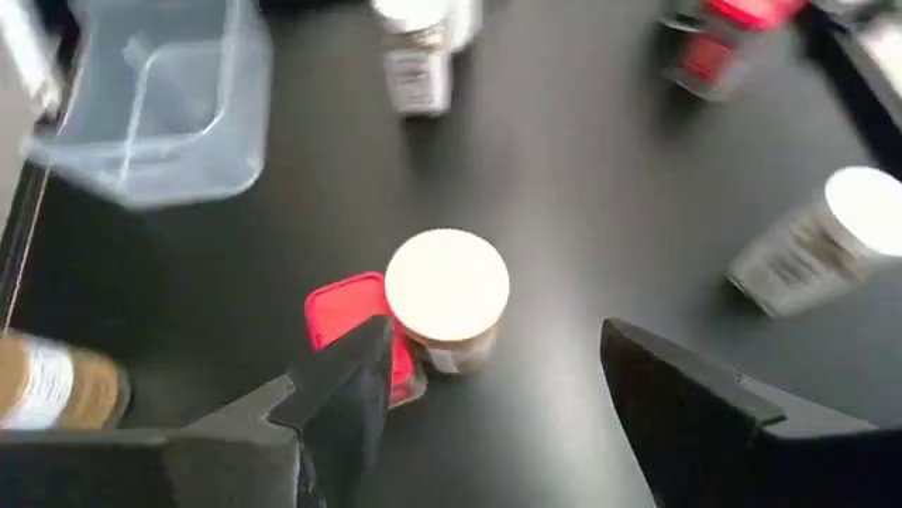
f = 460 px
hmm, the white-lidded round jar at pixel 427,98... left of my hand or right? left
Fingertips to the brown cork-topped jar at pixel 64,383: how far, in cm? 29.0
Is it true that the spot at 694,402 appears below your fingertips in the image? yes
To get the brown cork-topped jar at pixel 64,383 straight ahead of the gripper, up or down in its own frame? down
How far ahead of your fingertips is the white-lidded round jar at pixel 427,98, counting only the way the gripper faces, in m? 0.321
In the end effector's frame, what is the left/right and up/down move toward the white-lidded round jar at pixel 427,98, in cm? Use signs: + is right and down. [-3.6, -4.5]
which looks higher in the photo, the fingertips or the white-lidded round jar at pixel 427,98 the white-lidded round jar at pixel 427,98
